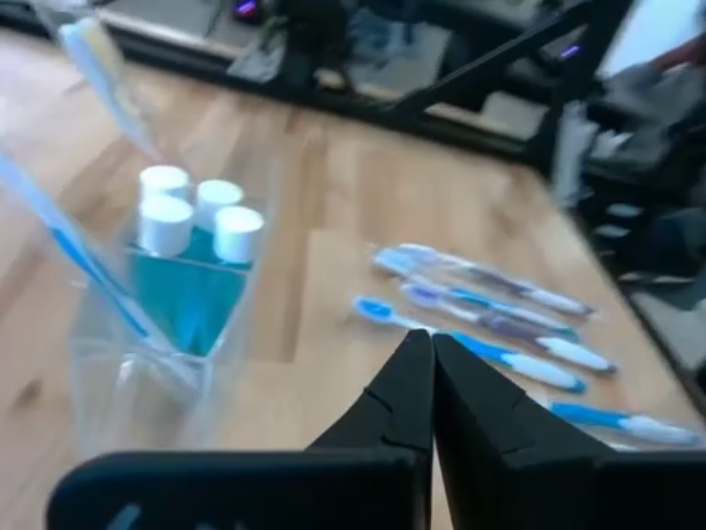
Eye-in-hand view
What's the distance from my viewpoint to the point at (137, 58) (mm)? around 669 mm
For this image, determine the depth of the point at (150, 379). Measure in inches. around 11.6 in
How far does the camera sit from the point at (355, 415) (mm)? around 68 mm
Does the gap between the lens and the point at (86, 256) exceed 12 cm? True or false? true
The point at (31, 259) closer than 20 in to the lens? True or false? true
